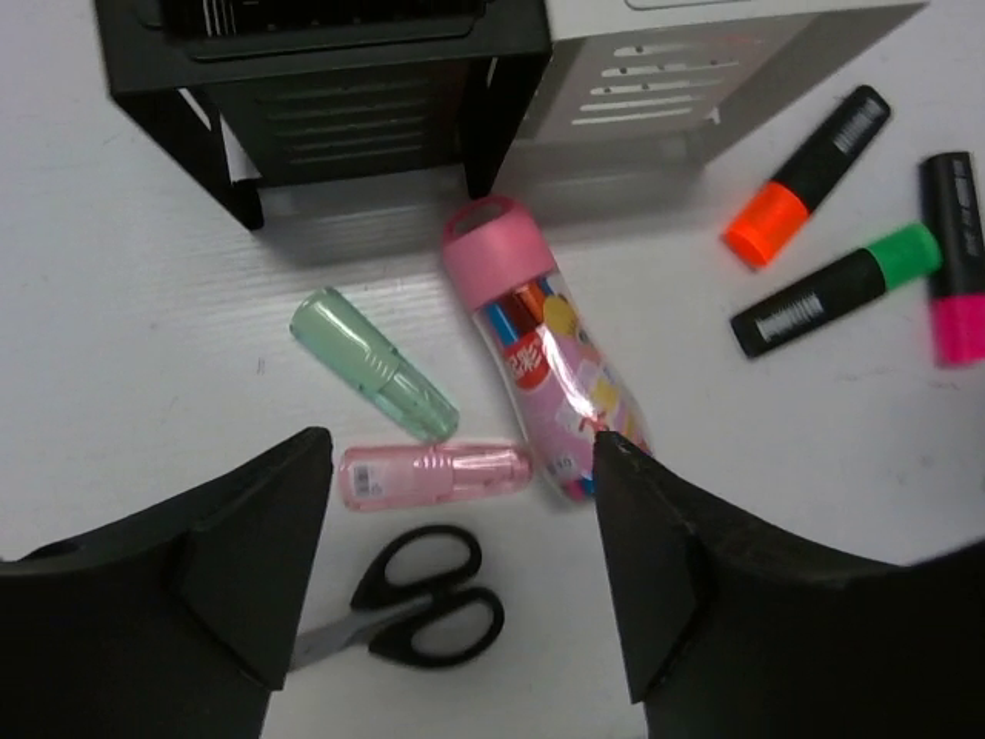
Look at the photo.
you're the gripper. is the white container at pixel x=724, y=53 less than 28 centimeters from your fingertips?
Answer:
Yes
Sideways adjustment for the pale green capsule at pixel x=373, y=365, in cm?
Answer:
left 4.1
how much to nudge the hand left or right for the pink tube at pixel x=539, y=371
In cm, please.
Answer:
right 2.8
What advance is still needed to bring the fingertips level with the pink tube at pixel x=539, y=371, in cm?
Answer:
7.3
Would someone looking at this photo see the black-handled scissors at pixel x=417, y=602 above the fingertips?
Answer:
No
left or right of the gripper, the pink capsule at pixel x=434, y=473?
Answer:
left
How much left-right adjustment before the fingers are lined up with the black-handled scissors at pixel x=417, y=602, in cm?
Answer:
left 2.3
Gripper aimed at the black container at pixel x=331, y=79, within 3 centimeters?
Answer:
No
